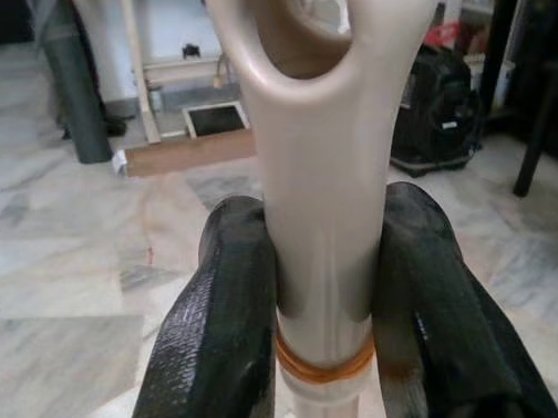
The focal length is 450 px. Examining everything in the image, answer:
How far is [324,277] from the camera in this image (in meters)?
0.082

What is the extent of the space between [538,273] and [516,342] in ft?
4.094

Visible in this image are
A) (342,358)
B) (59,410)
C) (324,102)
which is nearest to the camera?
(324,102)

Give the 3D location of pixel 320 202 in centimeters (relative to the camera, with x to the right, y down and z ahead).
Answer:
(0.7, -0.1, 7.1)

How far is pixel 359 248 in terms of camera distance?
0.078 m

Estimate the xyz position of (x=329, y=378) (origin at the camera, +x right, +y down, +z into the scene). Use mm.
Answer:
(12, 39, 104)

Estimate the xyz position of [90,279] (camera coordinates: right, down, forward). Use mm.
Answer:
(-477, 178, 1156)

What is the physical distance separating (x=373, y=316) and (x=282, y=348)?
0.068 ft

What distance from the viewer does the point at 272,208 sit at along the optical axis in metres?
0.078

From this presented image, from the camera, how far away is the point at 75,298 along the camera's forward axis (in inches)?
43.58

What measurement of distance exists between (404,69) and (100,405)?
0.976 metres

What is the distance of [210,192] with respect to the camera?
1.479m

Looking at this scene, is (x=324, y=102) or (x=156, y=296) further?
(x=156, y=296)

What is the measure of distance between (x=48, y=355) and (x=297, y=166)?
107.8cm

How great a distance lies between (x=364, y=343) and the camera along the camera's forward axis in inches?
4.03

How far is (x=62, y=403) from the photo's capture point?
2.918 feet

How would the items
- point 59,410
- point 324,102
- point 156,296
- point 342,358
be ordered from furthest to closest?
point 156,296 → point 59,410 → point 342,358 → point 324,102

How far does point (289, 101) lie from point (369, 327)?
5.8 cm

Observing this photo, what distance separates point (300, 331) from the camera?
92 mm

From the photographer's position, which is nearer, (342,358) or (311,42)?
(311,42)

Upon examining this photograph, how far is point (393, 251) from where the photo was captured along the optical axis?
80 millimetres
